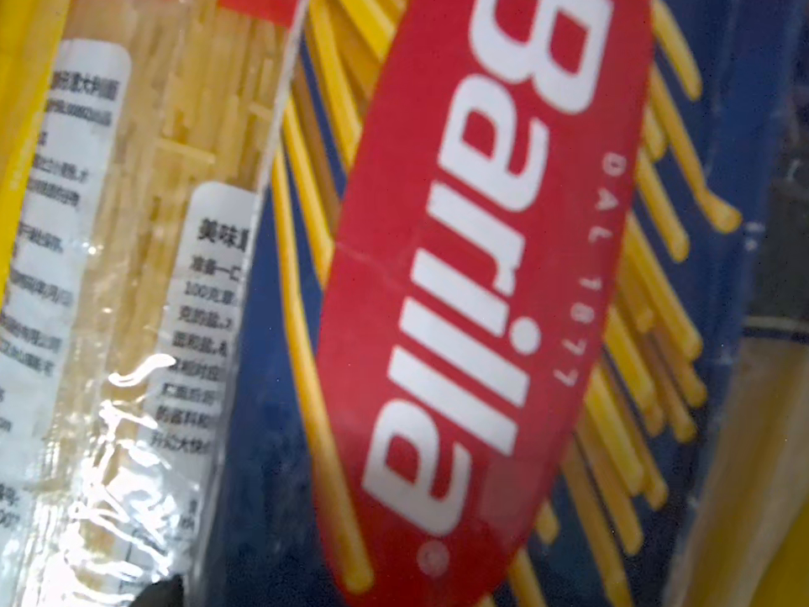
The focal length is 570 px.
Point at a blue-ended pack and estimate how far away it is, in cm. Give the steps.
Pixel: (512, 222)
Edge pixels: (261, 216), (741, 313)
Size in the image = √((741 − 261)² + (313 − 216)²) = 490 px
Actual size ≈ 6.0 cm
Depth = focal length × actual size / size in the image = 570 × 6.0 / 490 = 7.0 cm
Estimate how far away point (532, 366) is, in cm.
6.3
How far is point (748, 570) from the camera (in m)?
0.097
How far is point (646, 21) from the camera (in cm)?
6.4
